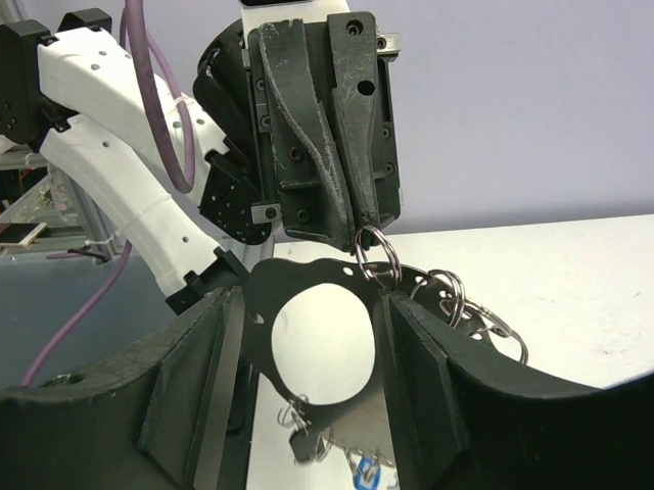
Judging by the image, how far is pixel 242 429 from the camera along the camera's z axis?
47.4 centimetres

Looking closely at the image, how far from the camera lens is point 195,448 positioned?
0.304ft

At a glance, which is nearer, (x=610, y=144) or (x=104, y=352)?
(x=104, y=352)

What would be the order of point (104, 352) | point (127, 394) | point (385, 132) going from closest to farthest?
point (127, 394) → point (385, 132) → point (104, 352)

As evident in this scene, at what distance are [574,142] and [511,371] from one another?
0.749 metres

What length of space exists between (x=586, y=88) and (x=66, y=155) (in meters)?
0.695

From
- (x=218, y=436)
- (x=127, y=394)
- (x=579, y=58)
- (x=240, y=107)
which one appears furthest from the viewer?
(x=579, y=58)

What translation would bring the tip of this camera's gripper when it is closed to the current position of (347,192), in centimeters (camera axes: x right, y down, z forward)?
(1.4, -3.7, 1.1)

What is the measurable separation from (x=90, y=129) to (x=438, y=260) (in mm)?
511

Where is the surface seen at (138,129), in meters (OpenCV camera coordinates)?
(-0.154, -0.095, 0.357)

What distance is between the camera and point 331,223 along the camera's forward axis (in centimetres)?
16.7

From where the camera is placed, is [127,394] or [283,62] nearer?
[127,394]

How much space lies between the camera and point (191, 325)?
103 mm

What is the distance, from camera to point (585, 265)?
668mm

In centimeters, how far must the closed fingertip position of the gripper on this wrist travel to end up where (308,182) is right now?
7.8

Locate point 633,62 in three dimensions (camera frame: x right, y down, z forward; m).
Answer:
(0.442, -0.263, 0.643)

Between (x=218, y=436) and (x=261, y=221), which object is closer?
(x=218, y=436)

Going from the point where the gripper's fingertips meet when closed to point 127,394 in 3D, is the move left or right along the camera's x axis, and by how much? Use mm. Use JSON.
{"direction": "left", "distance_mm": 22}

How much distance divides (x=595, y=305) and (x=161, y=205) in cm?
56.0

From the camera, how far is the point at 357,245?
15.2 centimetres

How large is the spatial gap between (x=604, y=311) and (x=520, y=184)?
0.831ft

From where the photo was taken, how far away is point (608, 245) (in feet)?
2.319

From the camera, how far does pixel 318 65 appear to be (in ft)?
0.666

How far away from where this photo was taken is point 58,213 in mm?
858

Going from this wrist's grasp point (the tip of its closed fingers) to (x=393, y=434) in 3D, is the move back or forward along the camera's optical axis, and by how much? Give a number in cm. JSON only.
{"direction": "back", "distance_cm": 3.3}

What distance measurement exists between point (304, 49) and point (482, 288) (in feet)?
1.704

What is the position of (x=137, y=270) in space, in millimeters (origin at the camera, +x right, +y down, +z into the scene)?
(-315, 42, 729)
